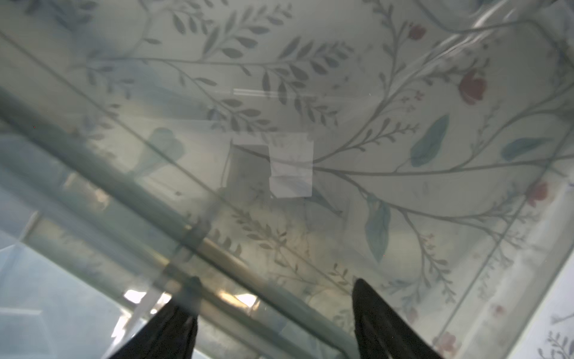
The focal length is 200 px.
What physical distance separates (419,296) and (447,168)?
0.076 m

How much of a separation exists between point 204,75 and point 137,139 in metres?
0.047

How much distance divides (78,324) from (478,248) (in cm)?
24.3

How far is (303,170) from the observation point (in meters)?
0.112

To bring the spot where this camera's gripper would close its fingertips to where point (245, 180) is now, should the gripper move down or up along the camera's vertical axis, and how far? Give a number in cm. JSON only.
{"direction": "up", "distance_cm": 4.8}

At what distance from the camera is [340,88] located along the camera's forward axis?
10.7cm

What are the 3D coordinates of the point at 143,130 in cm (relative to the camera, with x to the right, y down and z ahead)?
(-6.9, -2.1, 10.5)

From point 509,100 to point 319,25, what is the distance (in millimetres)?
114

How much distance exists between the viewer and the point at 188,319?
75 mm

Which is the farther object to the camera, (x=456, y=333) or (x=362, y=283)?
(x=456, y=333)

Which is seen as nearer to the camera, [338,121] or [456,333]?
[338,121]

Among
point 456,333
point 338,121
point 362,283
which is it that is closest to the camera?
point 362,283

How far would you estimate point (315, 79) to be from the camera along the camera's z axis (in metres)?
0.106

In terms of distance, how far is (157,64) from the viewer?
101 millimetres

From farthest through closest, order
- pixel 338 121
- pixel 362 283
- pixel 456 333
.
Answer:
pixel 456 333, pixel 338 121, pixel 362 283

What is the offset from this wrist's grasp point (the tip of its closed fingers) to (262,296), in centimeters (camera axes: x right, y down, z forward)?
(-0.8, 1.8, 2.7)

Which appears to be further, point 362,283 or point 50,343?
point 50,343

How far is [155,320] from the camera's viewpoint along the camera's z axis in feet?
0.218

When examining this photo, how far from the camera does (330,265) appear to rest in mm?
121

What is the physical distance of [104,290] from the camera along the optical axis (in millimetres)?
115

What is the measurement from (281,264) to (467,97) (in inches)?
5.38

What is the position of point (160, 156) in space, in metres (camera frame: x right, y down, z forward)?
(-0.062, -0.009, 0.107)

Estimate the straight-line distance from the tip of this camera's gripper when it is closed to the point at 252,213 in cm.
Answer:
3.8

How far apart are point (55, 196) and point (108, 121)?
0.047 meters

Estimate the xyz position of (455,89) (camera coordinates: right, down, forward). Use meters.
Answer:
(0.098, -0.044, 0.110)

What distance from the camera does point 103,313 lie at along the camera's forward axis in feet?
0.384

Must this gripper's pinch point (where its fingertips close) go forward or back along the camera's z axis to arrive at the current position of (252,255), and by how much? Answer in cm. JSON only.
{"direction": "forward", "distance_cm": 2.3}
